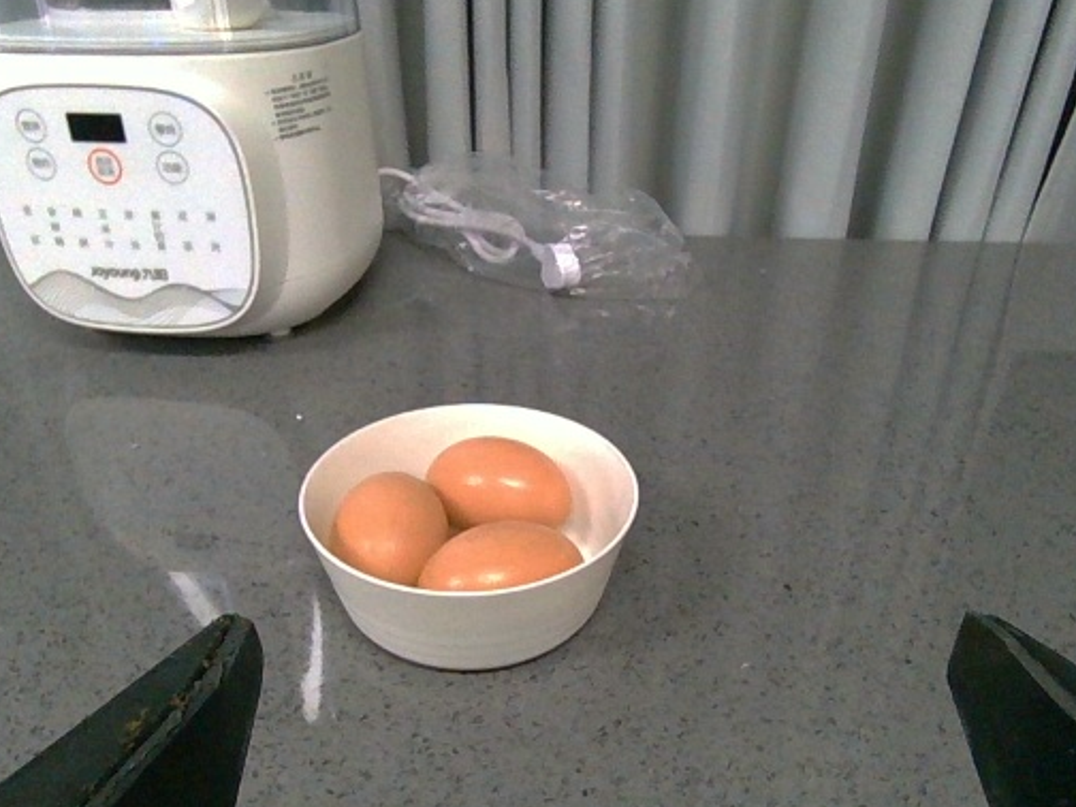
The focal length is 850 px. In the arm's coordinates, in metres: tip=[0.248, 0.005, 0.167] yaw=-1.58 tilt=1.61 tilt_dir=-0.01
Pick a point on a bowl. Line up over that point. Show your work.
Bowl: pixel (475, 613)
Where the gripper would land: below the image
Gap right in the image ≈ -0.025 m
Gap up in the image ≈ 0.129 m
Image right, in the arm's axes = (cos(yaw), sin(yaw)) = (cos(-1.58), sin(-1.58)) = (-0.009, -1.000)
Image up, in the arm's axes = (-sin(yaw), cos(yaw)) = (1.000, -0.009)
Move = gap right * image right + gap up * image up = -0.025 * (-0.009, -1.000) + 0.129 * (1.000, -0.009) = (0.129, 0.024) m
New position = tip + move = (0.248, 0.005) + (0.129, 0.024) = (0.377, 0.029) m
Distance to move = sqrt(0.129^2 + 0.024^2) = 0.131 m
Lined up to begin with (within 0.02 m)? 0.131 >= 0.02, so no
